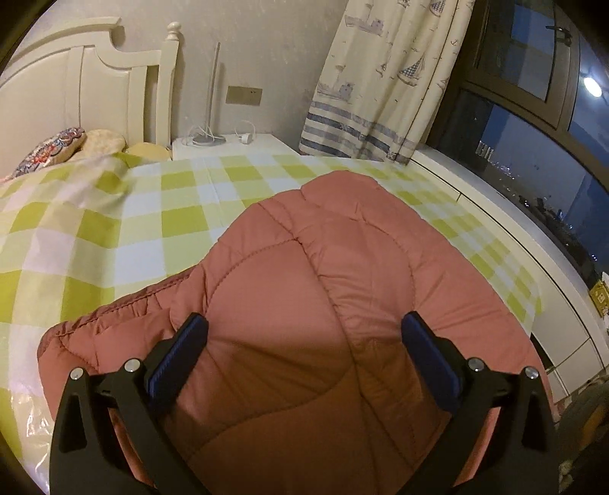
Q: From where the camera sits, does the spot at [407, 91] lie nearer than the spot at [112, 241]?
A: No
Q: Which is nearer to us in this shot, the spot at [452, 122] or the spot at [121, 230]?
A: The spot at [121, 230]
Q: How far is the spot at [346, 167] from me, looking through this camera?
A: Approx. 51.4 cm
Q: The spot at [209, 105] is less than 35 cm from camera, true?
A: No
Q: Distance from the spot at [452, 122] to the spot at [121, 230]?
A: Approx. 128.9 cm
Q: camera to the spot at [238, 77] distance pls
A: Approx. 83.6 cm
